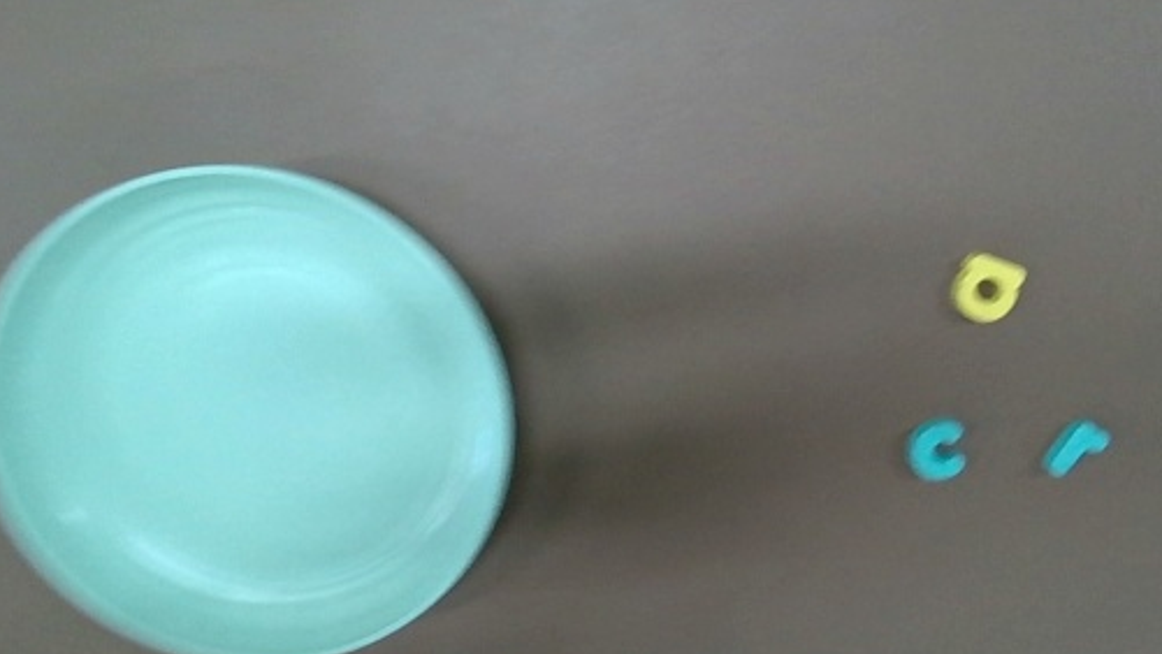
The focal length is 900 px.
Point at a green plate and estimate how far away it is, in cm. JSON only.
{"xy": [237, 418], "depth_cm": 35.7}
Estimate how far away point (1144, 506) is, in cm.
39.9
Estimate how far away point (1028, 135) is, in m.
0.36
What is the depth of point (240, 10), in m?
0.33
